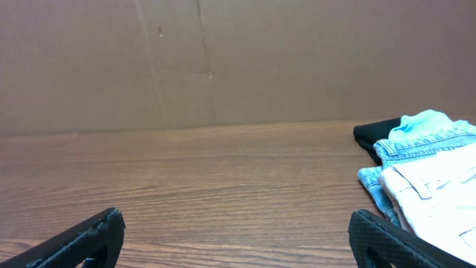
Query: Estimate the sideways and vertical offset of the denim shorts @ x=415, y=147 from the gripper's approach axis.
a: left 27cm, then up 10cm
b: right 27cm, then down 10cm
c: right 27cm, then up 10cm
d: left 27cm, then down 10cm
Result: b
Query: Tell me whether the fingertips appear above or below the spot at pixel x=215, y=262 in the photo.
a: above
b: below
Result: a
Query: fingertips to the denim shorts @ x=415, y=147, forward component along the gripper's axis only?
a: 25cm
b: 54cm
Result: a
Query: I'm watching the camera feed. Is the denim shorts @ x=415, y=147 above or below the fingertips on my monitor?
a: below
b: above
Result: b
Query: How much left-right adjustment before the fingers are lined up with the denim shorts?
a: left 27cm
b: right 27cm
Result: b
